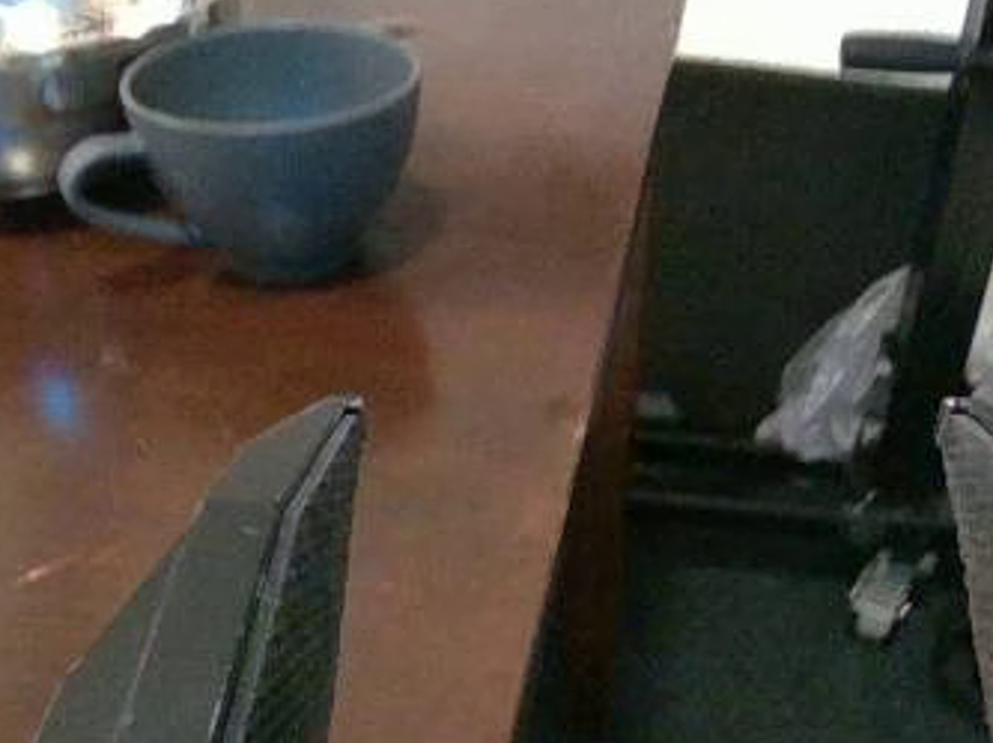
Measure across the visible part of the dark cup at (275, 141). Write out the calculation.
Actual size ~ 9.1 cm
Endpoints: (120, 87), (395, 184)
Size in pixels = sqrt((395 - 120)**2 + (184 - 87)**2) = 292 px
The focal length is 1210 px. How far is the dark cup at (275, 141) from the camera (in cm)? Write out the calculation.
Depth = focal length * actual size / size in pixels = 1210 * 9.1 / 292 = 37.7 cm
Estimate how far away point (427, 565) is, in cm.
28.5
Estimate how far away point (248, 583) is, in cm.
8.0
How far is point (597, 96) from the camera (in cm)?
53.2
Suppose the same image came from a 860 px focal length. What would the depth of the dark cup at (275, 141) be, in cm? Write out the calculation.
Depth = focal length * actual size / size in pixels = 860 * 9.1 / 292 = 26.8 cm
